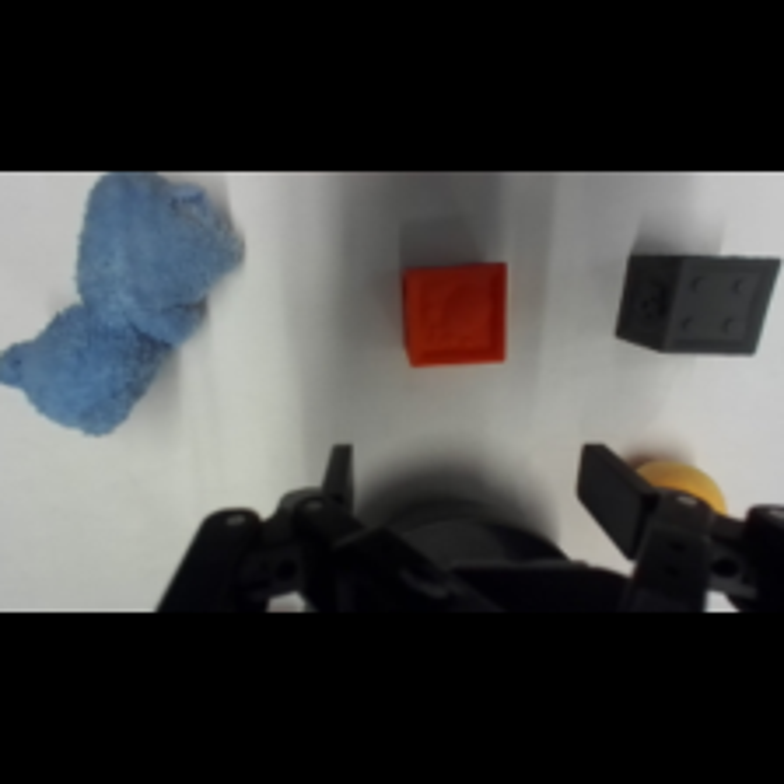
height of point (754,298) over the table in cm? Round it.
5

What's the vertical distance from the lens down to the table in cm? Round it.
29

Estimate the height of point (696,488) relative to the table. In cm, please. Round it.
4

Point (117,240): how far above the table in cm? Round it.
5

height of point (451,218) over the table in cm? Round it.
0

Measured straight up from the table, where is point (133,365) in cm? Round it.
6

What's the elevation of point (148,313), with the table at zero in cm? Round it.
5

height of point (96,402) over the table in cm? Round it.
7

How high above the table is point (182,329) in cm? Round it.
3

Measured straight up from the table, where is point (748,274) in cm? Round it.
5

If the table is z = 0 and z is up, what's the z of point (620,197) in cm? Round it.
0

